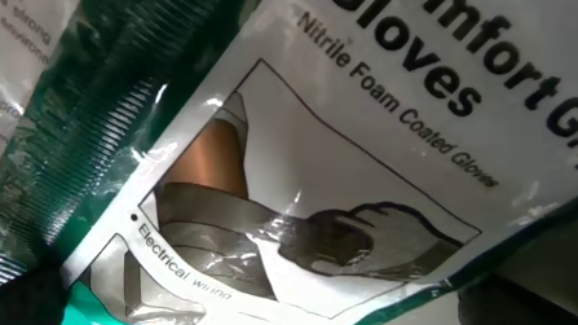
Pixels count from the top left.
By how much, and which way, is the printed plastic glove pack near (358, 166) off to the side of the gripper in centimetres?
=> right 2 cm
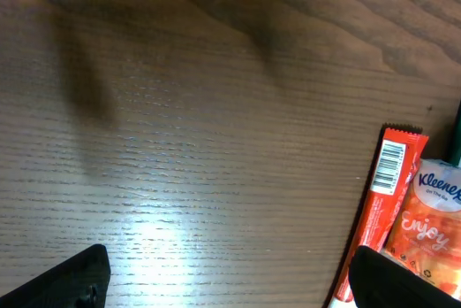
By how much, and which way, is the slim red stick pack near (389, 191) off to the side of the gripper in centimetres?
=> right 10 cm
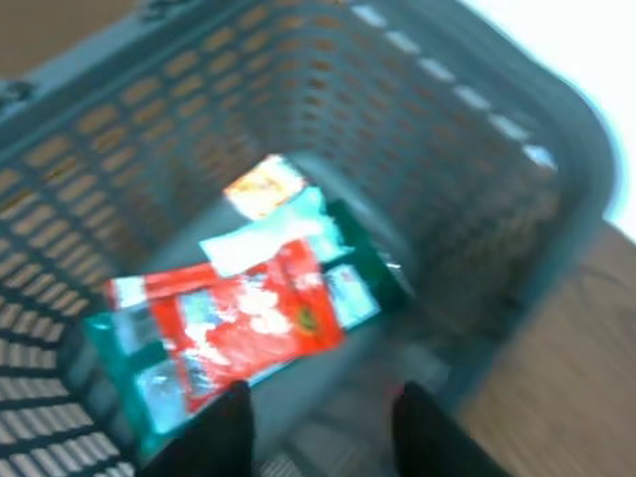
By how much, and which way, is the basket near (30, 261) off to the side of the gripper in centimetres?
=> left 22 cm
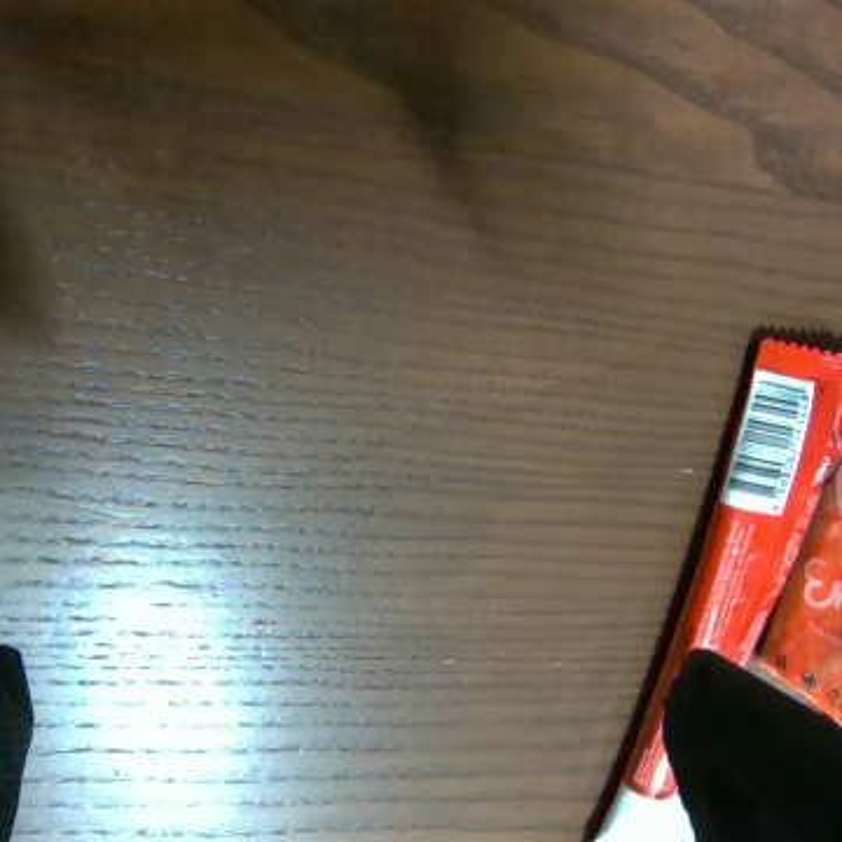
By how much, and which way, is the stick packet near (758, 539) off to the side of the gripper in centimetres?
=> right 10 cm
